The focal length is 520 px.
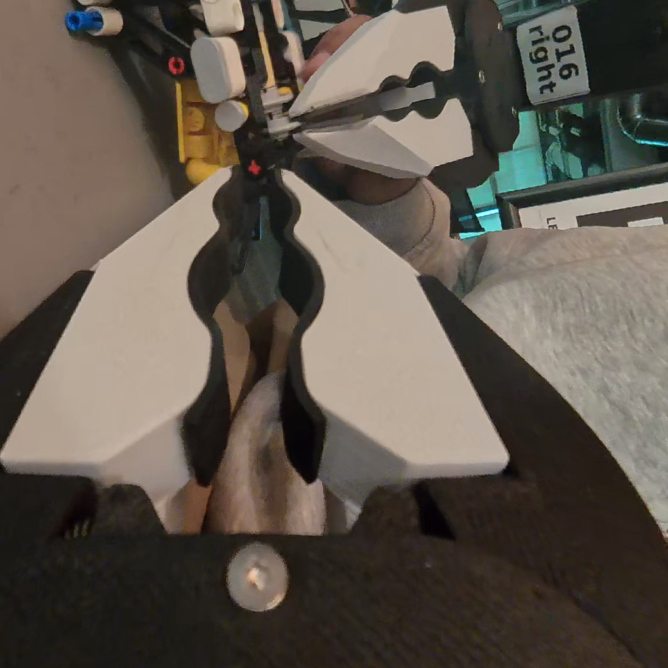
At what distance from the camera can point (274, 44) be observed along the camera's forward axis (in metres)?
0.14

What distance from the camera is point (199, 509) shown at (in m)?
0.17

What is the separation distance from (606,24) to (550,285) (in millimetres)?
137

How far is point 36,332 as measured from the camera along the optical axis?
0.256 feet

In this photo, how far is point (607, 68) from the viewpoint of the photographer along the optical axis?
22.0cm

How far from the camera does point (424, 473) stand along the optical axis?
7.0 centimetres

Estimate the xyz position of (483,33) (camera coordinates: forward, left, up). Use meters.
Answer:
(0.216, -0.066, 0.134)

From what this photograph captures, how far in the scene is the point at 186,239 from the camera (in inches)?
3.88

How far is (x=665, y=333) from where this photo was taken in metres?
0.27

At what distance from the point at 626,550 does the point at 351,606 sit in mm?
32

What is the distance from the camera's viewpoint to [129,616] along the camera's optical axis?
0.170ft

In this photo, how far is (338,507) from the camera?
0.18 m

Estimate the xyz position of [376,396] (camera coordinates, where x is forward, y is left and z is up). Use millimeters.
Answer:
(77, -5, -8)

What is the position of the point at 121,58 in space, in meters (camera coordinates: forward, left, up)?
(0.138, 0.066, 0.084)
